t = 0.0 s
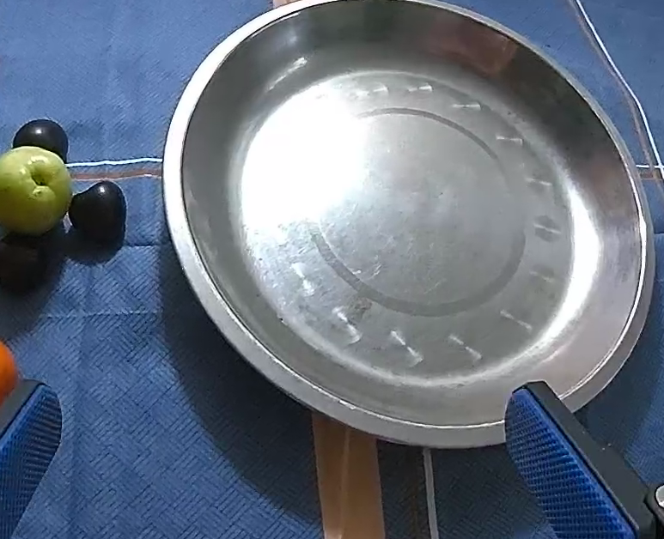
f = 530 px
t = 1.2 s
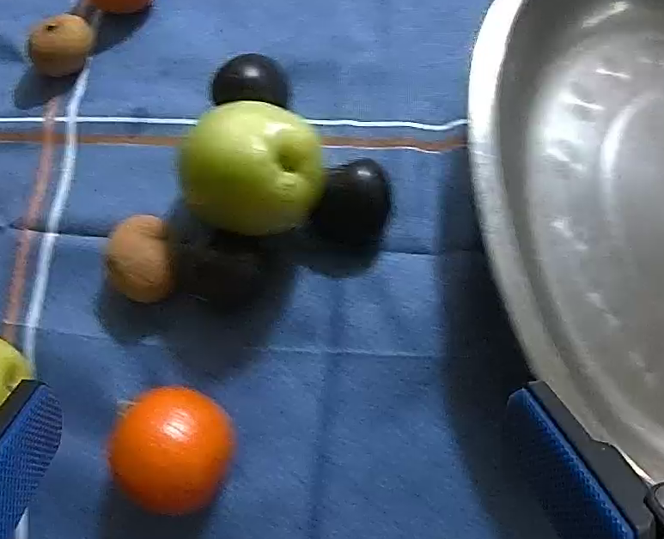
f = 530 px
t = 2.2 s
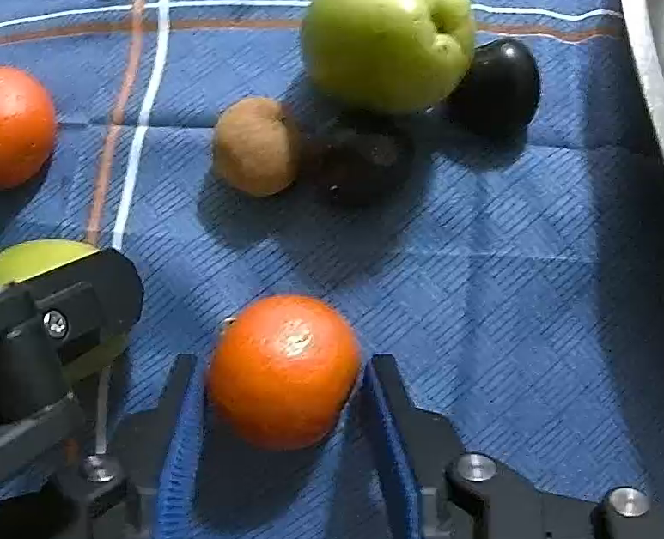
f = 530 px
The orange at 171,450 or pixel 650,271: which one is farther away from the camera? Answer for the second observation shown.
pixel 650,271

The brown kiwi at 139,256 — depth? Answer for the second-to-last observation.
~0.144 m

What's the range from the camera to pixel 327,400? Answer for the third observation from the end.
~0.175 m

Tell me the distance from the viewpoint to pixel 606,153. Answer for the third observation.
~0.133 m

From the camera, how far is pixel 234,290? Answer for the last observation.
~0.139 m

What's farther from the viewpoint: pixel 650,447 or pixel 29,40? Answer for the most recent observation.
pixel 29,40

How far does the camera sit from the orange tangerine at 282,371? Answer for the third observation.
~0.106 m

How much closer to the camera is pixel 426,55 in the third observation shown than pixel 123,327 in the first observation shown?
0.100 m

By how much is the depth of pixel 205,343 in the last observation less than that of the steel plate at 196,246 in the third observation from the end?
0.052 m

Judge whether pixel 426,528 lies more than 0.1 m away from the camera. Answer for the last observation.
nope

